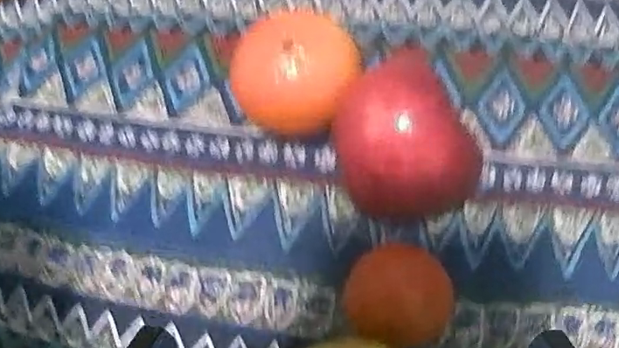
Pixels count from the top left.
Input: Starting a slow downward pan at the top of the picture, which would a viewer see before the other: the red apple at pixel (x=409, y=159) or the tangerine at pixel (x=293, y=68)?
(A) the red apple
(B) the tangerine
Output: B
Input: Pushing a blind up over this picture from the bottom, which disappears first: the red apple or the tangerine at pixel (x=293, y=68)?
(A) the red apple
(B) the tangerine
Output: A
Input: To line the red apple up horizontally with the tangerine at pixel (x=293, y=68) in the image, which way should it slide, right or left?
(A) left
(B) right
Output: A
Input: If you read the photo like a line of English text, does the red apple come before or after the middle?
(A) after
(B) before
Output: A
